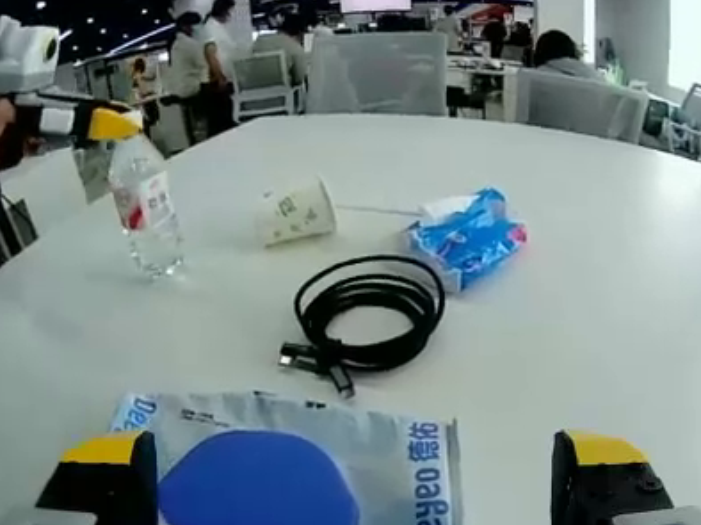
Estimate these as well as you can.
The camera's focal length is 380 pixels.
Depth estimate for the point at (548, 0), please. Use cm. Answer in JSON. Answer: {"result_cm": 422.0}
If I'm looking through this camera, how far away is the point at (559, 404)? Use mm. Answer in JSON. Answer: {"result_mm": 218}
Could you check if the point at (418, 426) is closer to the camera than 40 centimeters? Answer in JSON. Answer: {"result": true}
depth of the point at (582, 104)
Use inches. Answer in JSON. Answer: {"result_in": 37.1}
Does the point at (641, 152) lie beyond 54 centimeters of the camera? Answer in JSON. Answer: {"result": true}
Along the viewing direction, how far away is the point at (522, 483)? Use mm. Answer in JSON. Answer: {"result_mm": 176}
